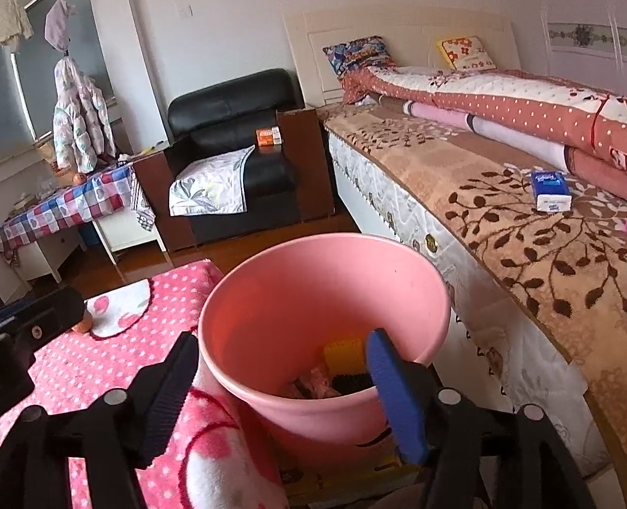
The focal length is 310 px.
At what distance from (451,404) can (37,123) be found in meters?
2.983

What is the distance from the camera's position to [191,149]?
1640mm

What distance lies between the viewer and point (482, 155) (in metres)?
0.535

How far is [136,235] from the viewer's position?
154.0 cm

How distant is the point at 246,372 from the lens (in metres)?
0.304

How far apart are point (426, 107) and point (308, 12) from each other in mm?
1233

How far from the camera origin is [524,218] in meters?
0.343

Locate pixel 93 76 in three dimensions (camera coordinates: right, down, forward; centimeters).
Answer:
(-148.4, -125.1, 149.9)

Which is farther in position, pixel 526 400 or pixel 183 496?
pixel 526 400

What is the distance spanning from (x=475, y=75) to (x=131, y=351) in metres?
0.928

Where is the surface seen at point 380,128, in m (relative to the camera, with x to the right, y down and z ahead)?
(0.220, -0.401, 0.930)

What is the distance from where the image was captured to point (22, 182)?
155.2 cm

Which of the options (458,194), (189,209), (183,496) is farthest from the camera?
(189,209)

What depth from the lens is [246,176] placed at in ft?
4.496

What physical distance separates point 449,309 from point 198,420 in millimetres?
213

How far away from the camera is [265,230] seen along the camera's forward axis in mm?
1550

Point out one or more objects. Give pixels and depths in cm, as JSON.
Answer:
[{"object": "pink bin", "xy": [322, 305], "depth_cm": 38.8}, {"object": "bed", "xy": [535, 234], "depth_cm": 31.2}]

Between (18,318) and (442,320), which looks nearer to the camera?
(18,318)
